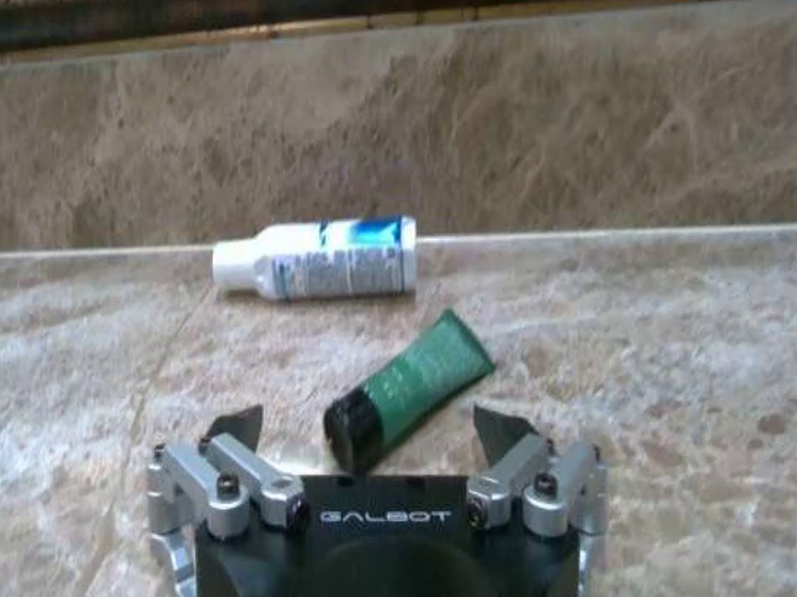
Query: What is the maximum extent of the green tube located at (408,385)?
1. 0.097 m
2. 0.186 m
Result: 1.
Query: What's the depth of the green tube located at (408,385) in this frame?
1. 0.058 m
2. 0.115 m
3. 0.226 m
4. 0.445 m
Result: 3.
